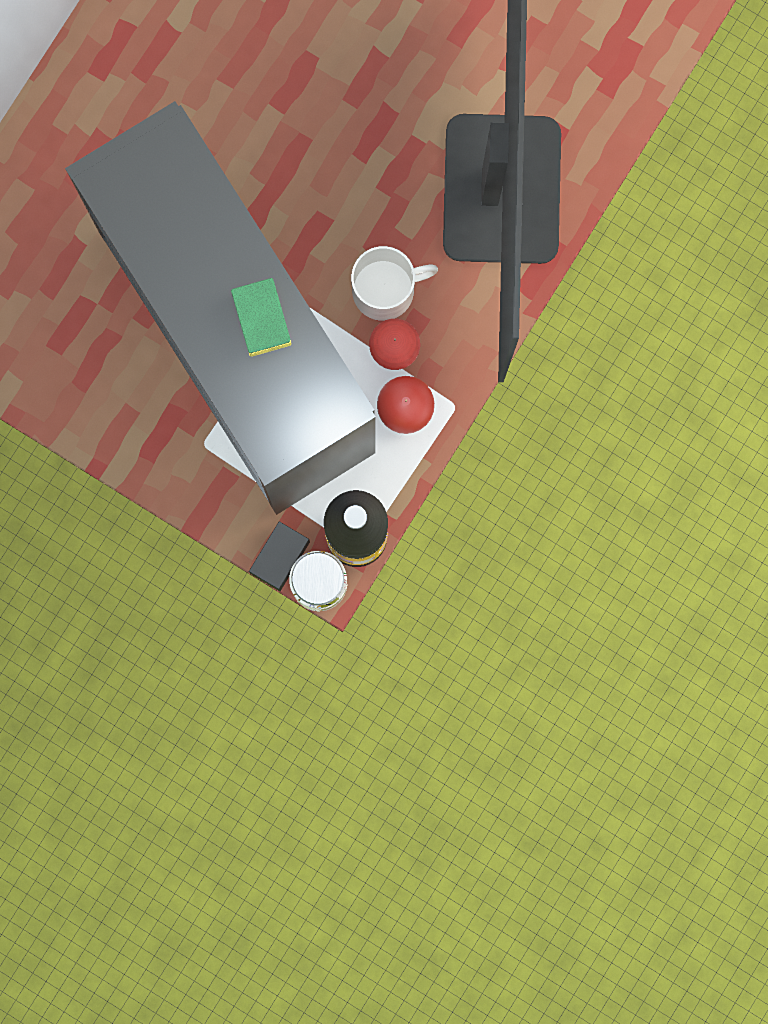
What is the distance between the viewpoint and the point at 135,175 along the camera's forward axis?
10.766 feet

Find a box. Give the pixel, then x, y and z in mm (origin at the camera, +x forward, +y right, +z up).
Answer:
(279, 556), at (3578, -149, -64)

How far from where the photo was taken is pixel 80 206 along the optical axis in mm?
3682

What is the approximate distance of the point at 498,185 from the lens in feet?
11.620

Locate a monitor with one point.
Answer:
(498, 187)

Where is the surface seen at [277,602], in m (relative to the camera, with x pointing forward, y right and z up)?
(4.543, -0.193, -0.164)

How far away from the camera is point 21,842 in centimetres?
450.0

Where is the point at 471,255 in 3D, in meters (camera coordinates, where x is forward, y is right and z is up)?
(3.667, 0.128, 0.376)

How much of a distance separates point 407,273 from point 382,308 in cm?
11.4

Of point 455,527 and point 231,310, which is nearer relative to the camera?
point 231,310

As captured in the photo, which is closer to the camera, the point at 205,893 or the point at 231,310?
the point at 231,310

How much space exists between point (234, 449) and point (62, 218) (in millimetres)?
427

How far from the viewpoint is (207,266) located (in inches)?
128.74

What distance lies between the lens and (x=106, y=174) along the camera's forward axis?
10.765ft

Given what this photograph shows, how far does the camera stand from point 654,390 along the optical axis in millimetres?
4584

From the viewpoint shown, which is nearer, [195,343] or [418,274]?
[195,343]

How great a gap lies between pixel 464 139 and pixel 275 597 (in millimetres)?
1156

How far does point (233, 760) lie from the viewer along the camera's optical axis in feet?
14.815

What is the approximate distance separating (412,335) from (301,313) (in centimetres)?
37.1
